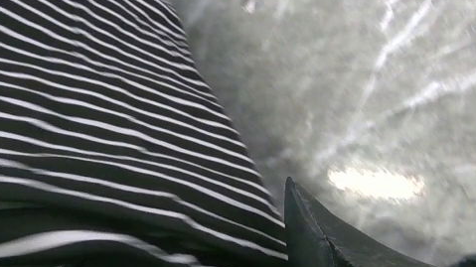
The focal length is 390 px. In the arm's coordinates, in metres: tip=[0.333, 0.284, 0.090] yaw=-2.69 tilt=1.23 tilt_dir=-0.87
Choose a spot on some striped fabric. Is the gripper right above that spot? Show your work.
Striped fabric: at (64, 100)
Where the gripper would land: (226, 191)
Offset right in the picture ≈ -0.027 m
Offset up in the picture ≈ 0.025 m
Picture right, in the arm's axes = (cos(yaw), sin(yaw)) = (cos(-2.69), sin(-2.69)) = (-0.900, -0.436)
Picture up, in the arm's axes = (-sin(yaw), cos(yaw)) = (0.436, -0.900)
Move = offset right × picture right + offset up × picture up = -0.027 × (-0.900, -0.436) + 0.025 × (0.436, -0.900) = (0.035, -0.011) m
Target = tip + move = (0.333, 0.284) + (0.035, -0.011) = (0.368, 0.273) m
Length of the move = √(0.035² + (-0.011)²) = 0.037 m
Lined up (within 0.02 m)? 0.037 ≥ 0.02, so no
